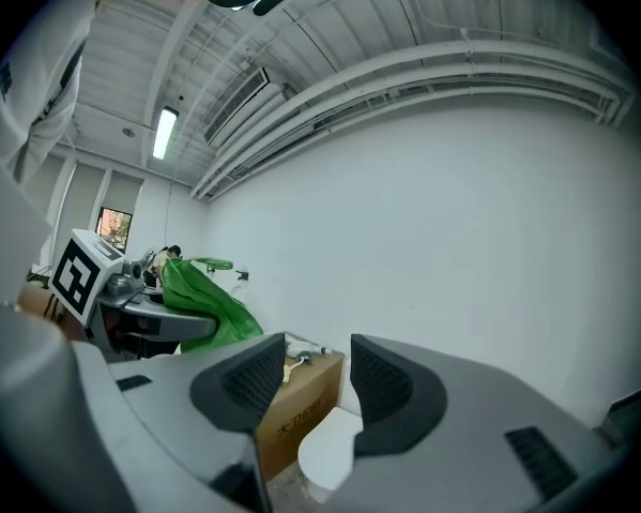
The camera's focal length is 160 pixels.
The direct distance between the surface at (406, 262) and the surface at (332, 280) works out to 21.0 inches.
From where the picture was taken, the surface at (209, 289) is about 5.8 inches away.
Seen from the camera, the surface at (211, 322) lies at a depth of 5.7 inches.
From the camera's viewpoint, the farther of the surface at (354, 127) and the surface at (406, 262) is the surface at (354, 127).
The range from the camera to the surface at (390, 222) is 40.1 inches.
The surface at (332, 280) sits 47.4 inches from the camera.
